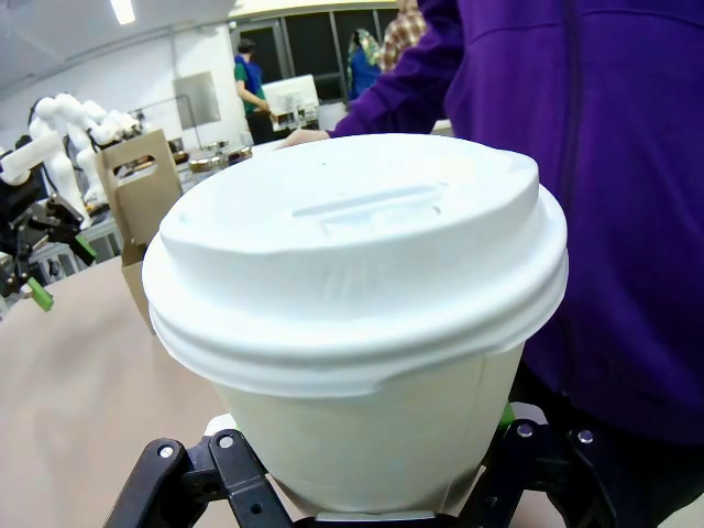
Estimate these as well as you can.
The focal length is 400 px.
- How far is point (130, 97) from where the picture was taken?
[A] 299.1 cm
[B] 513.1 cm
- B
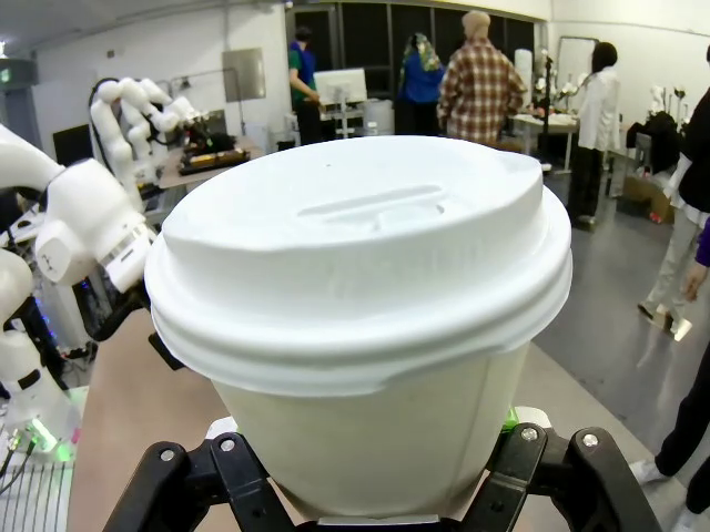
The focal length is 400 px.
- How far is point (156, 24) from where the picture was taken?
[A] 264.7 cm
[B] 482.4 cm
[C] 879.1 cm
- B
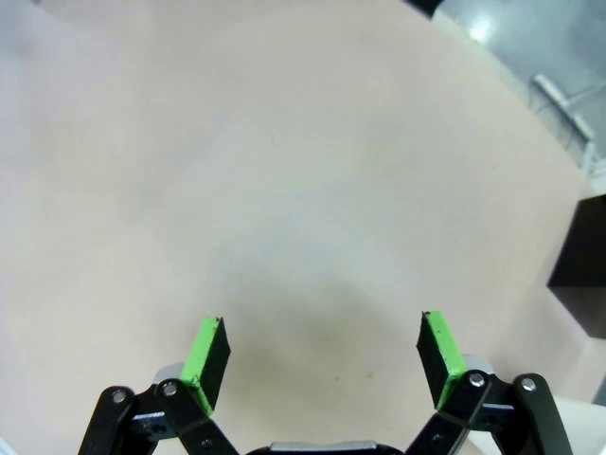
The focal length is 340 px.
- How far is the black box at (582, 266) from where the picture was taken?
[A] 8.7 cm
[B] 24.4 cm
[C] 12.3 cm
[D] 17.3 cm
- B
